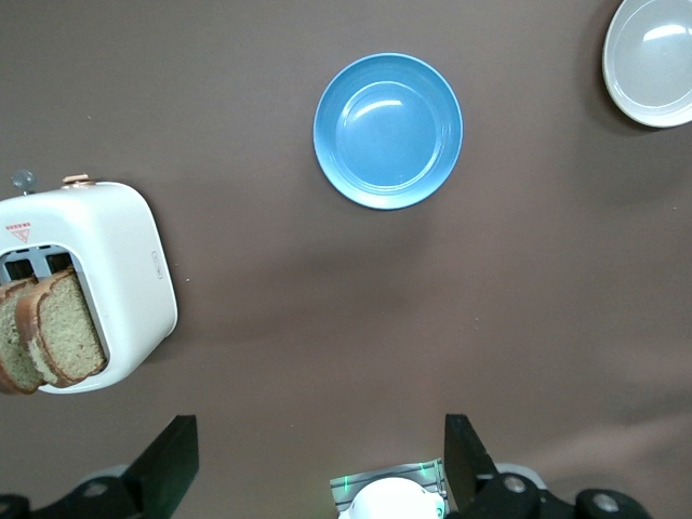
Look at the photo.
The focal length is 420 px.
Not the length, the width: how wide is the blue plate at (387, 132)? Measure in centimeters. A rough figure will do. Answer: 20 centimeters
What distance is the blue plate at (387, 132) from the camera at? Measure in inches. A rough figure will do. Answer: 22 inches
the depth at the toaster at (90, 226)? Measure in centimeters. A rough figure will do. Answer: 43 centimeters
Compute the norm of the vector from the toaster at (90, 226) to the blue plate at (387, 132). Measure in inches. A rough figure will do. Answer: 15 inches
